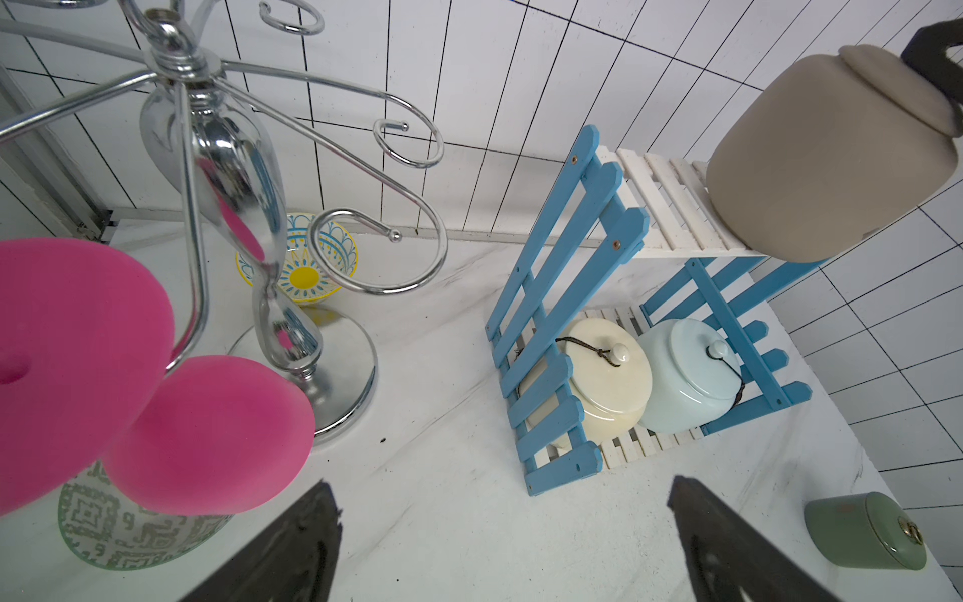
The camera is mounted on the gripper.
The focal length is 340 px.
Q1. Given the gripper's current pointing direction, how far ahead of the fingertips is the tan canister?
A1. 155 millimetres forward.

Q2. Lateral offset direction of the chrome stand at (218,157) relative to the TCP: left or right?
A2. Confirmed: left.

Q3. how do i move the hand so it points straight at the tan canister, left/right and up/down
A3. Move 195 millimetres to the right and 70 millimetres up to align with the tan canister.

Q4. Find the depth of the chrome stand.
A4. That's 152 millimetres.

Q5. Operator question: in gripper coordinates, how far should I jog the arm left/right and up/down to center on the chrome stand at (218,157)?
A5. To center the chrome stand at (218,157) on the tool axis, the gripper moves 126 millimetres to the left and 74 millimetres up.

